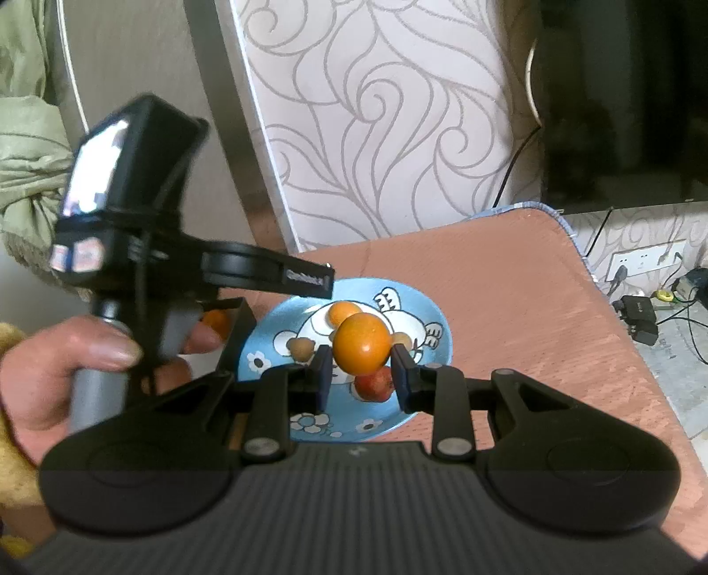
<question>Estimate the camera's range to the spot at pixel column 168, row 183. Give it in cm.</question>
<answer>11.0 cm</answer>
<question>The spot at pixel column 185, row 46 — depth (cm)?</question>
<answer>36.8 cm</answer>
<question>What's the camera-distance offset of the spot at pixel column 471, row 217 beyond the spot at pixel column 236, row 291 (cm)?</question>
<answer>11.2 cm</answer>
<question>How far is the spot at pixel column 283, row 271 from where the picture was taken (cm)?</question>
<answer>16.3 cm</answer>
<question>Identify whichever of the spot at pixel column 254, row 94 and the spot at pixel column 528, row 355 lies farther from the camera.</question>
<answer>the spot at pixel column 254, row 94</answer>
